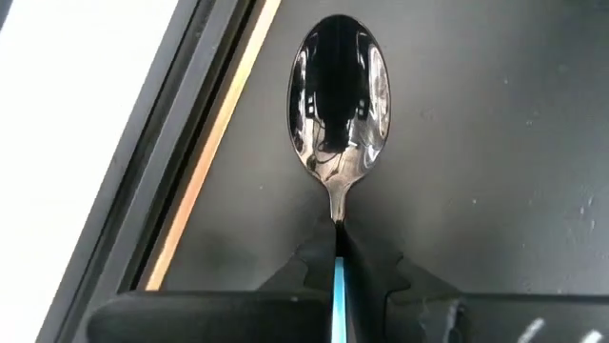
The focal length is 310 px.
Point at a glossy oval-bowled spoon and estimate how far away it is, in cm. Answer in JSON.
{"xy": [341, 95], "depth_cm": 10.0}
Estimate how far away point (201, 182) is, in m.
0.108
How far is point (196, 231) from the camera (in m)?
0.108
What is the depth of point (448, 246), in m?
0.102
